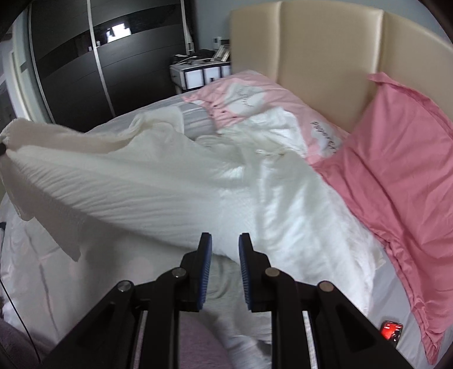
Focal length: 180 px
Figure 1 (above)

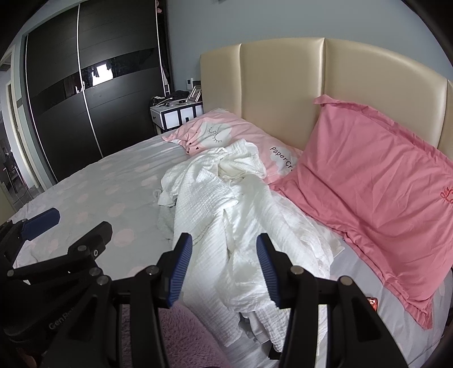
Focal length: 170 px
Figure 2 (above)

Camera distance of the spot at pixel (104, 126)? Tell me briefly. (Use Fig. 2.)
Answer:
57.9 inches from the camera.
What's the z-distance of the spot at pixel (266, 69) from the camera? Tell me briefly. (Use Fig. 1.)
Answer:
Estimated at 29.8 inches.
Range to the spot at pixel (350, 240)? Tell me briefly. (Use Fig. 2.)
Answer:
14.3 inches from the camera.
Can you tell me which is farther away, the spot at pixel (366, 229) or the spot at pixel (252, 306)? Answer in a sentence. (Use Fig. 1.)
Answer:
The spot at pixel (366, 229), it's more distant.
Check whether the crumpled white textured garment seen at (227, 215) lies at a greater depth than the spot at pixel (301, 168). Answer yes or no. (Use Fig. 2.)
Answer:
No.
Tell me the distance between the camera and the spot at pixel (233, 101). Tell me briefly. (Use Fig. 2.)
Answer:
Approximately 35.9 inches.
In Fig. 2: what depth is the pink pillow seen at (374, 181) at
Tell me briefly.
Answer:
Roughly 13.1 inches.
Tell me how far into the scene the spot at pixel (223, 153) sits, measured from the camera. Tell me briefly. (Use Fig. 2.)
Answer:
Roughly 24.9 inches from the viewpoint.
